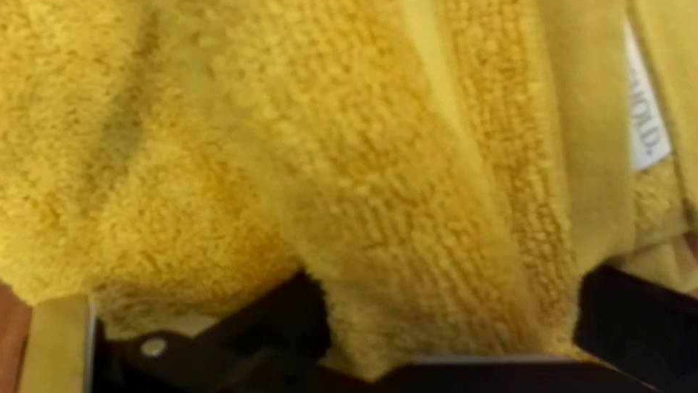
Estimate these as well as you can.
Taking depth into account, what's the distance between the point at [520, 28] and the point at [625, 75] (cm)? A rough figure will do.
3 centimetres
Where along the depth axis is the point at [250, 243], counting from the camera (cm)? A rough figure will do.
12 centimetres
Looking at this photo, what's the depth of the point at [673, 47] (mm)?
121 millimetres
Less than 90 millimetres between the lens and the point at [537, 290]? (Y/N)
N
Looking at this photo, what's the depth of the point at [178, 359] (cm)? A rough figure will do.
9 centimetres
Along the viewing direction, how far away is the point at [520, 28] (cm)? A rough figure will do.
11 centimetres
